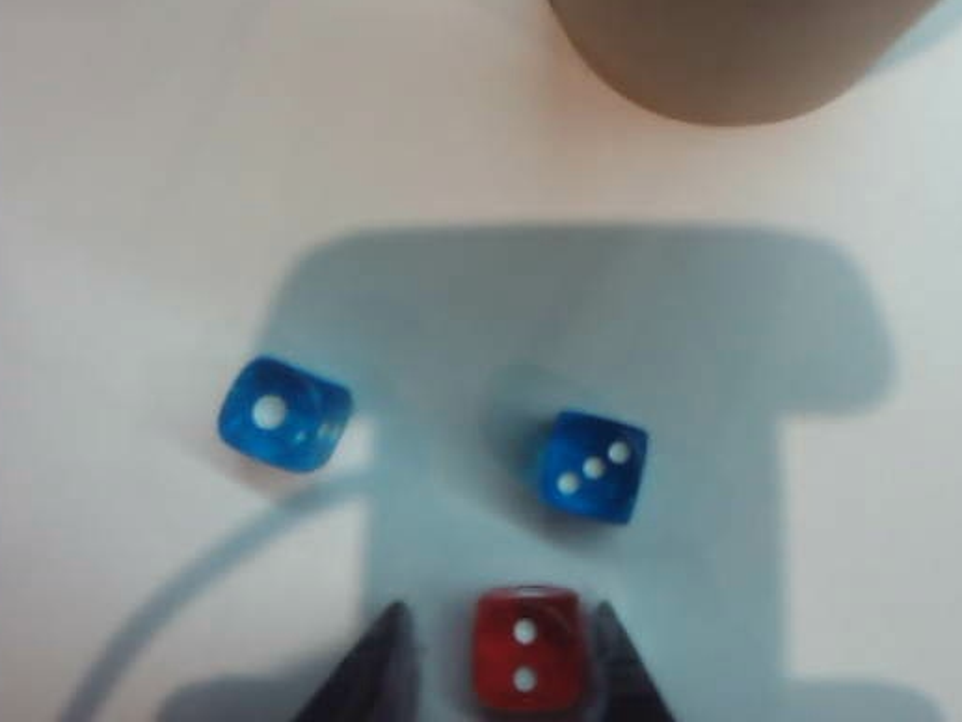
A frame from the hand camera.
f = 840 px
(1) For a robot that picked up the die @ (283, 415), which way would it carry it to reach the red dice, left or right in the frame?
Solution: Right.
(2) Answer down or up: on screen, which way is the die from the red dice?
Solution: Up.
